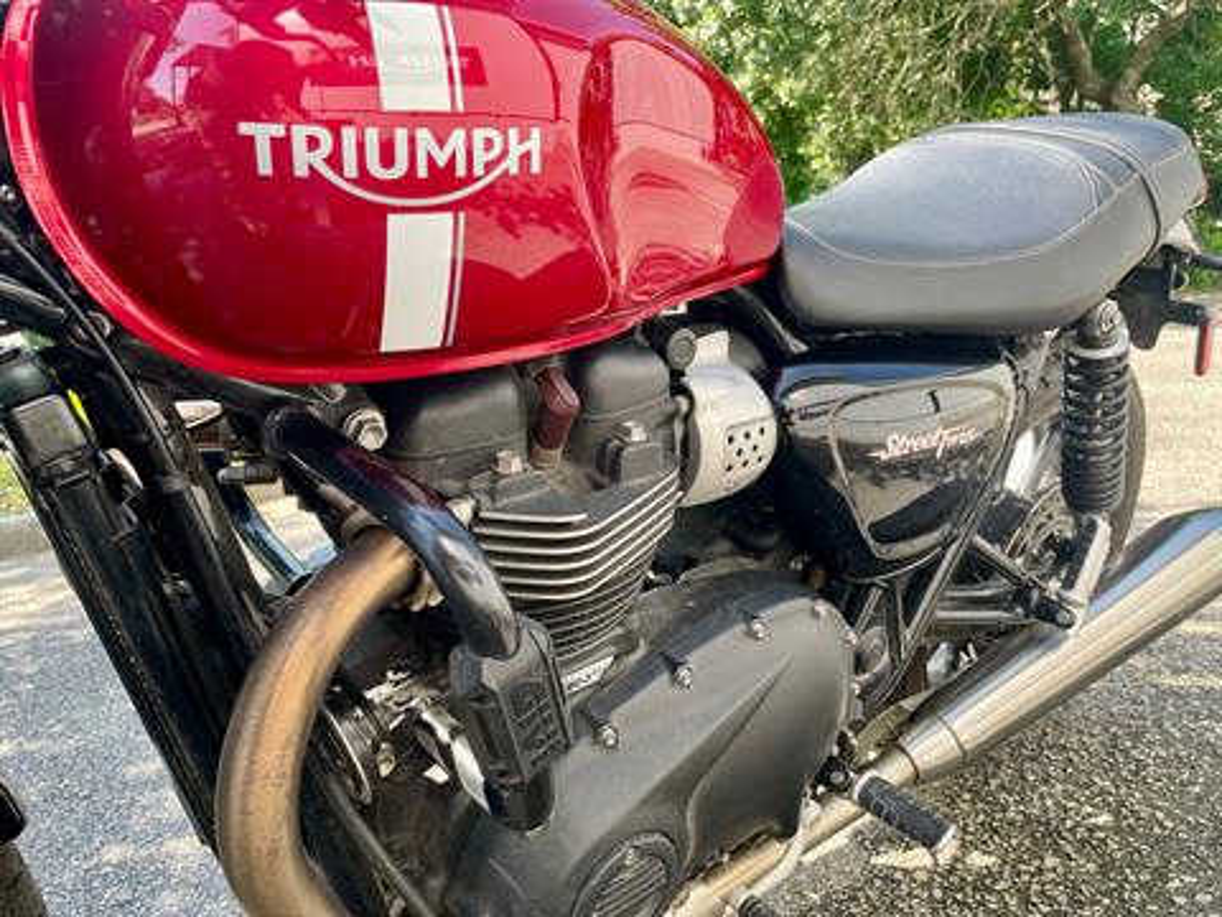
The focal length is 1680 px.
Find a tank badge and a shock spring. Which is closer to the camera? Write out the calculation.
Tank badge: at (395, 156), depth ≈ 108.9 cm
Shock spring: at (1095, 413), depth ≈ 169.9 cm
Comparison: 108.9 < 169.9
Closer to the camera: tank badge
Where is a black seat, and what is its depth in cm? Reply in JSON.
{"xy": [989, 227], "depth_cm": 152.7}
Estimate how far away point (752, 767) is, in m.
1.392
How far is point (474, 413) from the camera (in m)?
1.212
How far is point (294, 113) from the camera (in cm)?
105.9
